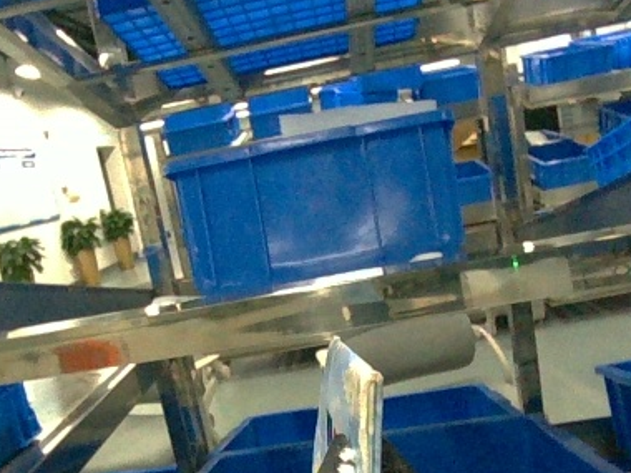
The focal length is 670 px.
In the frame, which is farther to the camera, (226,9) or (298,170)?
(226,9)

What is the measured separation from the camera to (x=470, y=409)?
1.167 m

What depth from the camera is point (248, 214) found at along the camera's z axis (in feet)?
2.671

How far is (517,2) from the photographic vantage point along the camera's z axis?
1090 mm

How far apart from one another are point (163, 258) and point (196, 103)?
29.3 cm

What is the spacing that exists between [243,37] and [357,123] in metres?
0.333

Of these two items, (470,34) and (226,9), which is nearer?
(226,9)

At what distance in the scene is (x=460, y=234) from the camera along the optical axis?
2.604 feet

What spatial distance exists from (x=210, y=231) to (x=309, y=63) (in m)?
0.493

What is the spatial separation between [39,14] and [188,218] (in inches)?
14.14

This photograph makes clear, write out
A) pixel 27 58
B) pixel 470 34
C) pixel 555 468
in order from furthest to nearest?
pixel 470 34
pixel 27 58
pixel 555 468

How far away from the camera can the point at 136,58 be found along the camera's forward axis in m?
1.098

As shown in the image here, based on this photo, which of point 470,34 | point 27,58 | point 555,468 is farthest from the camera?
point 470,34

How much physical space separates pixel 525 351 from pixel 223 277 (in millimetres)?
650

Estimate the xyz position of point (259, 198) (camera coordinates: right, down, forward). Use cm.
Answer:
(-6.6, -4.5, 81.2)

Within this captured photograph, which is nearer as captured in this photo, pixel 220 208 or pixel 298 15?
pixel 220 208

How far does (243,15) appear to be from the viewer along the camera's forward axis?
98.7cm

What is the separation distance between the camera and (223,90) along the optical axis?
1200mm

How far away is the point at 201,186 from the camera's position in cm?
81.8

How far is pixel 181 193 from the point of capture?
80.5 centimetres

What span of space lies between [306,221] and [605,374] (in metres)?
0.714

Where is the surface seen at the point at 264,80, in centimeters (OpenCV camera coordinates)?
(-8.9, -27.6, 123.0)

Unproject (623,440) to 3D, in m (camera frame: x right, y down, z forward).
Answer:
(0.555, 0.368, 1.185)
